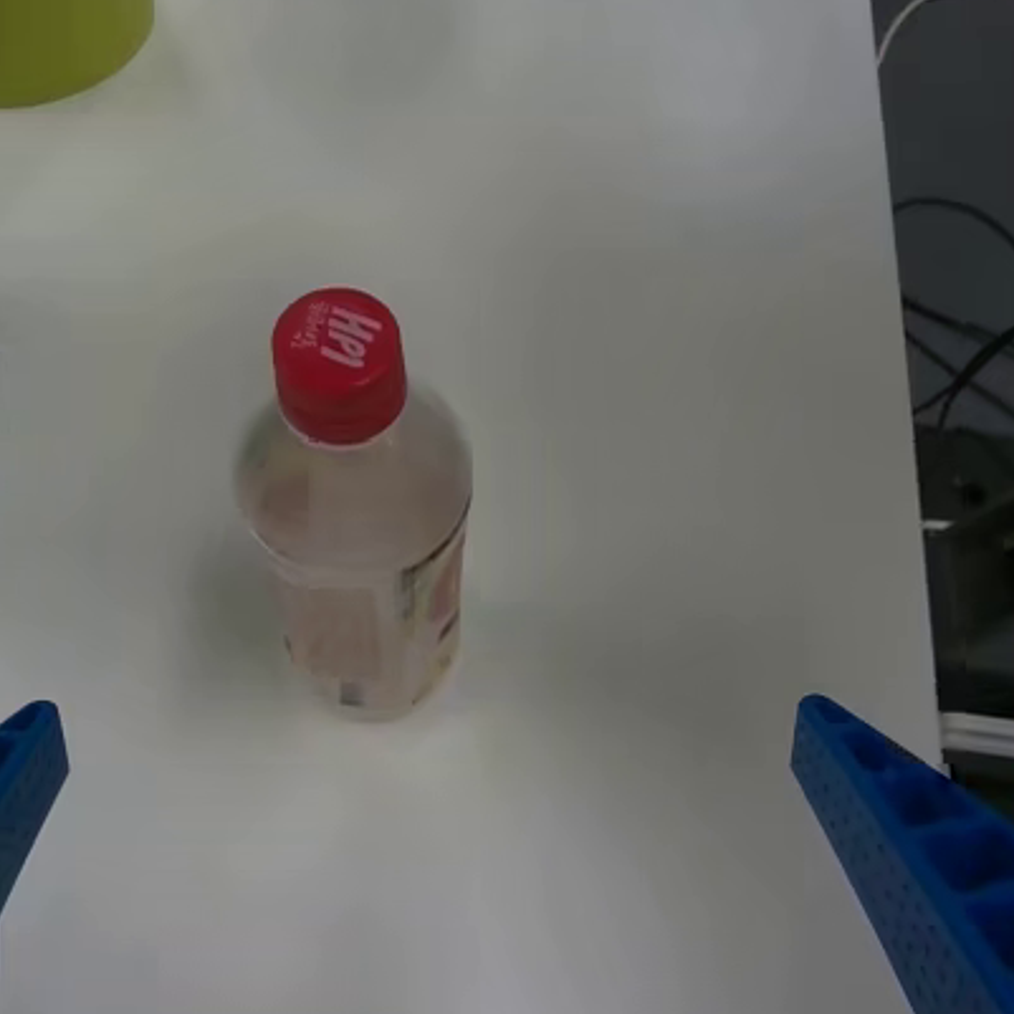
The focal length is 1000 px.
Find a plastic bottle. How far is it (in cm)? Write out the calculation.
Position in the image: (357, 517)
Endpoints: (256, 538), (471, 464)
Apparent size = √((471 − 256)² + (538 − 464)²) = 227 px
Actual size ≈ 6.3 cm
Depth = focal length × actual size ÷ apparent size = 1000 × 6.3 ÷ 227 = 27.8 cm
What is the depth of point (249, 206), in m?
0.538
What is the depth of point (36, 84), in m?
0.566
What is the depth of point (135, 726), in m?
0.395
